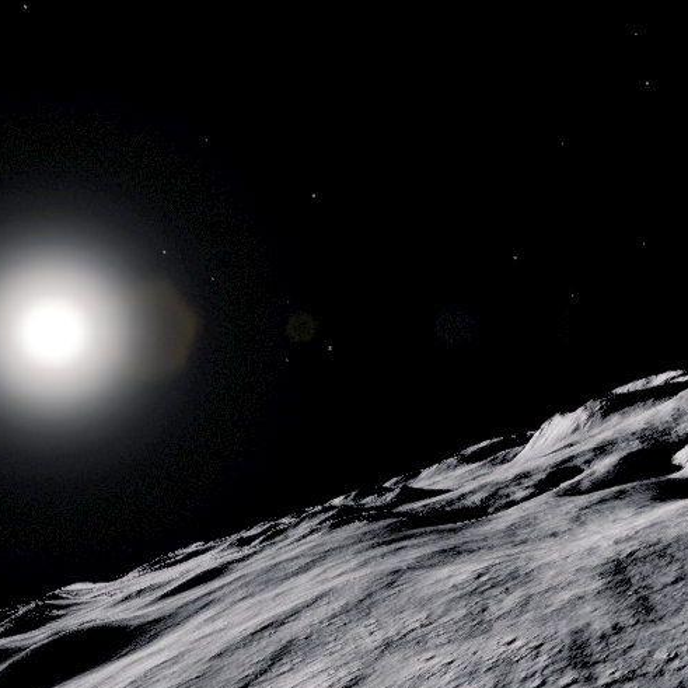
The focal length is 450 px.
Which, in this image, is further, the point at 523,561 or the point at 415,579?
the point at 415,579

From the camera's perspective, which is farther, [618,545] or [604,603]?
[618,545]

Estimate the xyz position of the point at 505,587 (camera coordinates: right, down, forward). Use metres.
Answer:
(18.99, 28.40, 52.03)

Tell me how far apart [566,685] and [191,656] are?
70.3 meters

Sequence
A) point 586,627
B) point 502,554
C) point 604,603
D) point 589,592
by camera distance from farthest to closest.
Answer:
point 502,554, point 589,592, point 604,603, point 586,627

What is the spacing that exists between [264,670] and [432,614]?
74.3 feet

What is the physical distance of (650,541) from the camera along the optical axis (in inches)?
1969

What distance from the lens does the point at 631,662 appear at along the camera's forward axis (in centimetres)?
2962

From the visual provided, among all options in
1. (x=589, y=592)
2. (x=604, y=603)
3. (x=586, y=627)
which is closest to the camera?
(x=586, y=627)

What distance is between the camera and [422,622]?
169 ft

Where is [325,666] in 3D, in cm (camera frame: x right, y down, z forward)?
(-167, 3564, 5094)

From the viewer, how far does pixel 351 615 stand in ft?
213

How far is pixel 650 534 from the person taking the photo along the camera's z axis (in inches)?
2093

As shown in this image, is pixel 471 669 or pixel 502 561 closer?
pixel 471 669

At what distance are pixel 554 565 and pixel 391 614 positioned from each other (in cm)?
2134

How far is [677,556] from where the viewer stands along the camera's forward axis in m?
43.2

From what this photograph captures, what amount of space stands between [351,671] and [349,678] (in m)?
1.57

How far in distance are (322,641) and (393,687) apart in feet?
75.1

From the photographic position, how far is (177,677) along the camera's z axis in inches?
2758

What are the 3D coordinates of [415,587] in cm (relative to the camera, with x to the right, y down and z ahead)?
(1086, 3581, 6639)

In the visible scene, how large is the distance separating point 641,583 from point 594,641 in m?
10.6

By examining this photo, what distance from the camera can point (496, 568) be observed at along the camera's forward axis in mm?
62508

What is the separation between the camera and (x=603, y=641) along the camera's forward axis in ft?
110
